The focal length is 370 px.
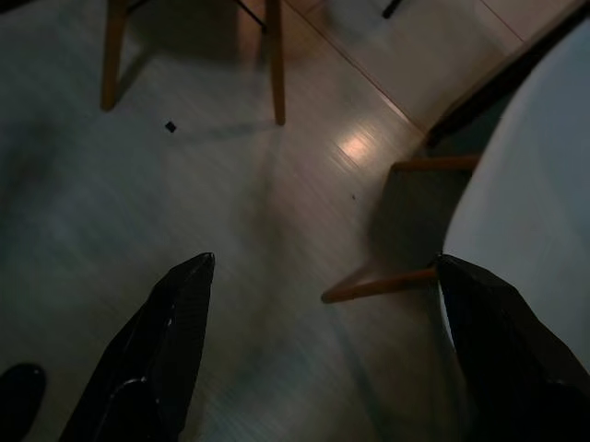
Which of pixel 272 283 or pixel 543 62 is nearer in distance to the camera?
pixel 543 62

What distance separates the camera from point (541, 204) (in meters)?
0.454

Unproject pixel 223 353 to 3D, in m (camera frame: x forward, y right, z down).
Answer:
(0.695, -0.134, 0.254)

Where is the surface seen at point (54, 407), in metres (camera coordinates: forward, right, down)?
(0.606, -0.392, 0.311)

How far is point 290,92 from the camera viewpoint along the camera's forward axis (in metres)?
0.846

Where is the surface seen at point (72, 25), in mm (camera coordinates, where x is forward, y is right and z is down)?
(788, -474, -409)

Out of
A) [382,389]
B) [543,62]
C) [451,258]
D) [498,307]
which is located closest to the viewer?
[498,307]

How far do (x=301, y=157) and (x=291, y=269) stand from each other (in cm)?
24.5

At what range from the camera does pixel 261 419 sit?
69.0cm

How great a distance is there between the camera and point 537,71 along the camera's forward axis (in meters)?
0.464

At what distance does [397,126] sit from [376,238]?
0.280 metres

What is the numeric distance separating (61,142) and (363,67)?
0.690 metres

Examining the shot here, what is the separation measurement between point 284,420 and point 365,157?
0.577 meters

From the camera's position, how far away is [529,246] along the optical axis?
0.447 metres

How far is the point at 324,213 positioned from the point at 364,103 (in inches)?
11.41

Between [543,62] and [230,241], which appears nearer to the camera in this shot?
[543,62]

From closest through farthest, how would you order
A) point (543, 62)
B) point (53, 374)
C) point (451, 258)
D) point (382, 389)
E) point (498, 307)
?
point (498, 307) → point (451, 258) → point (543, 62) → point (53, 374) → point (382, 389)

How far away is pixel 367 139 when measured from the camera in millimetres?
866

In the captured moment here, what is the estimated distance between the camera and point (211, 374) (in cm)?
68.1

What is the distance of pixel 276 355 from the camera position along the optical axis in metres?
0.723

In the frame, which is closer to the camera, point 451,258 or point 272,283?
point 451,258

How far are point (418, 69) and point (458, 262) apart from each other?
965 mm

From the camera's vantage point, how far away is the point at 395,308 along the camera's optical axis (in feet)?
2.678
